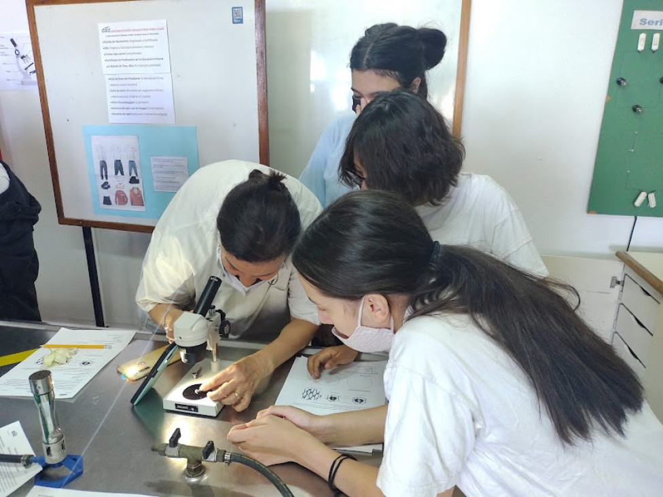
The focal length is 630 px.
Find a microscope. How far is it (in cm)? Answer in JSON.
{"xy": [194, 354], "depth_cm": 132.3}
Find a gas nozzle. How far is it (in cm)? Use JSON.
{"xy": [48, 416], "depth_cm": 116.1}
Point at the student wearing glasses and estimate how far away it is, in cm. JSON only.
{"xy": [428, 187], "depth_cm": 149.4}
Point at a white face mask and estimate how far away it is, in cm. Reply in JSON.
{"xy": [367, 337], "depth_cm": 126.3}
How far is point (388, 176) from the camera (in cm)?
145.6
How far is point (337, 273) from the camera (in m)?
1.11
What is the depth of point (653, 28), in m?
2.11
